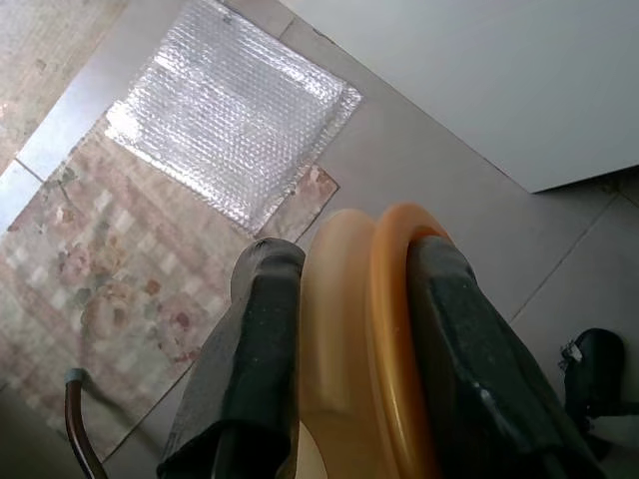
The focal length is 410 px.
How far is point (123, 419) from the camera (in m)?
0.702
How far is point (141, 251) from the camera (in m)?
0.691
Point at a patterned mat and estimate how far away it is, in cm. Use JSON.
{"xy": [90, 270], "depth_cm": 69.9}
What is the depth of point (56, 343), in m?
0.707
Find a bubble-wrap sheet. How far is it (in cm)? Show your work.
Position in the image: (235, 111)
Edge pixels: (152, 60), (302, 161)
Apparent span = sqrt((302 - 152)**2 + (161 - 60)**2) = 181 px
Physical span ~ 31.3 cm
Distance = focal length * physical span / apparent span = 410 * 31.3 / 181 = 70.9 cm
